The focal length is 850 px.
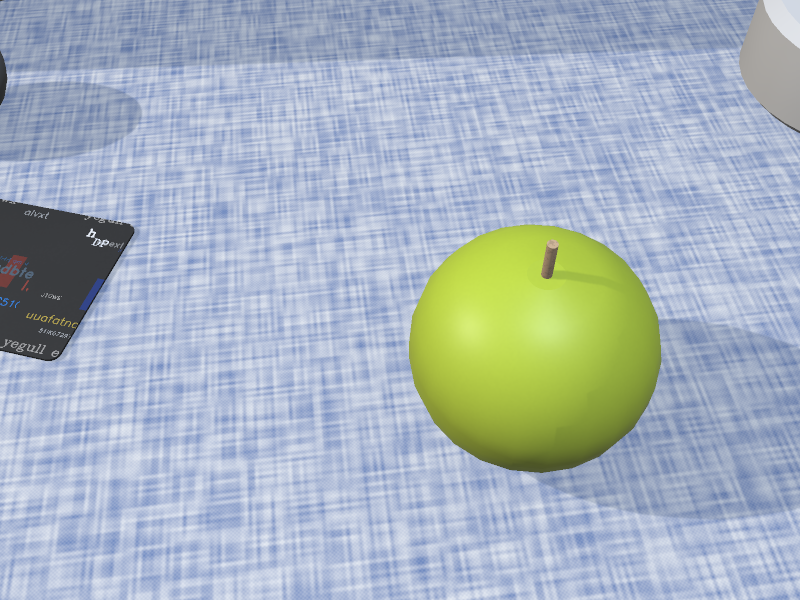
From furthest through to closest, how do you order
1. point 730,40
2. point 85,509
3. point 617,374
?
point 730,40, point 85,509, point 617,374

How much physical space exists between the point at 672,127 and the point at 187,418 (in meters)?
0.193

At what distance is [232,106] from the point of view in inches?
12.21

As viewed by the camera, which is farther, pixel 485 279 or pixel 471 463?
pixel 471 463

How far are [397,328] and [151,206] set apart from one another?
95 mm

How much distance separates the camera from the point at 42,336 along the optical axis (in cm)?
24.6

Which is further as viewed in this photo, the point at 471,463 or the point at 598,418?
the point at 471,463

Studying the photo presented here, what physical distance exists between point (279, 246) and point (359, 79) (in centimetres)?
8.6

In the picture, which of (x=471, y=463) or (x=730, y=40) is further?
(x=730, y=40)

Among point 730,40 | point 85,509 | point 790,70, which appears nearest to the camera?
point 85,509

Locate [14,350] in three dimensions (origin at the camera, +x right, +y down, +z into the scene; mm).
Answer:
(-110, 14, 243)

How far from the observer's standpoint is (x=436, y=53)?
1.077 feet

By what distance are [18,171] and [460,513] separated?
191mm

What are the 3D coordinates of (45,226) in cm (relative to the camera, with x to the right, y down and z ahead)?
(-11.4, -2.4, 27.3)

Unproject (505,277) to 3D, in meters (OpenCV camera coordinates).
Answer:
(0.023, -0.005, 0.188)

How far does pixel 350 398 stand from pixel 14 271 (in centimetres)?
11.4

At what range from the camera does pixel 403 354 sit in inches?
9.55

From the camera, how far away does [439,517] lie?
0.212m

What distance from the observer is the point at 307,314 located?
0.826 feet

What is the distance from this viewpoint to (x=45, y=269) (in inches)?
10.31

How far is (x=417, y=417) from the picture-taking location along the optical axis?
230mm

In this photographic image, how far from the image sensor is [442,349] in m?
0.190
